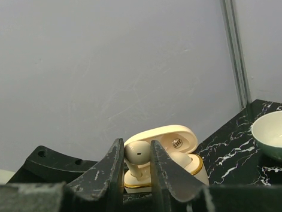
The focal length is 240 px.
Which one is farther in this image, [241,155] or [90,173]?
[241,155]

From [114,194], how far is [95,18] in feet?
1.70

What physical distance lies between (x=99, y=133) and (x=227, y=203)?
58.0cm

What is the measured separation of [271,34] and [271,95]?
0.692ft

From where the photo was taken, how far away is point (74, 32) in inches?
20.83

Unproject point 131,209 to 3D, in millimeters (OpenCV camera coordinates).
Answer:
(-6, 64, 141)

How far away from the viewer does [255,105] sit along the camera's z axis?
81.7cm

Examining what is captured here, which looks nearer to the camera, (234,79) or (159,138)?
(159,138)

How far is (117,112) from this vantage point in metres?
0.61

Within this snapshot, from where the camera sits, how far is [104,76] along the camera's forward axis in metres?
0.58

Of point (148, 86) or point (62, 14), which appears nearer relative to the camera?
point (62, 14)

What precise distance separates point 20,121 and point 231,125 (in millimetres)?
614

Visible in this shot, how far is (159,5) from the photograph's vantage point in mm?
625

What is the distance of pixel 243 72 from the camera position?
816mm

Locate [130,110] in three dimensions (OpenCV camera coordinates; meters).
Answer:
(-0.027, 0.014, 0.635)

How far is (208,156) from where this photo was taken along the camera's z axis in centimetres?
66.6

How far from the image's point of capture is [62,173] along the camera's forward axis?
18.0 centimetres
